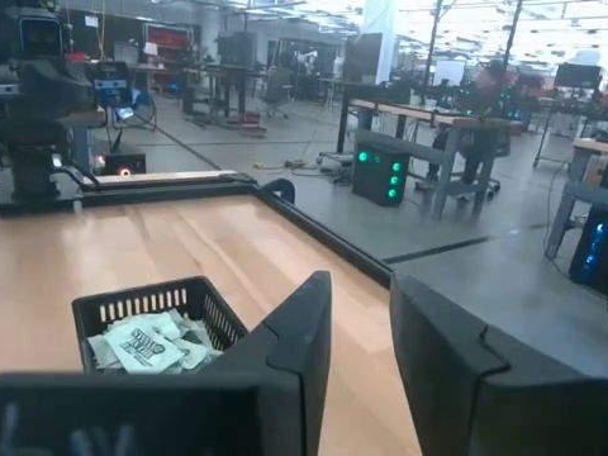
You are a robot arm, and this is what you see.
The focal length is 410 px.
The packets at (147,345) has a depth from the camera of 30.3 cm.
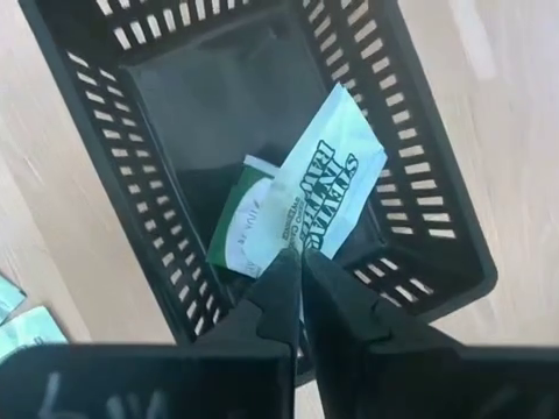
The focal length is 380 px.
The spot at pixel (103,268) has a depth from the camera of 16.8 cm.
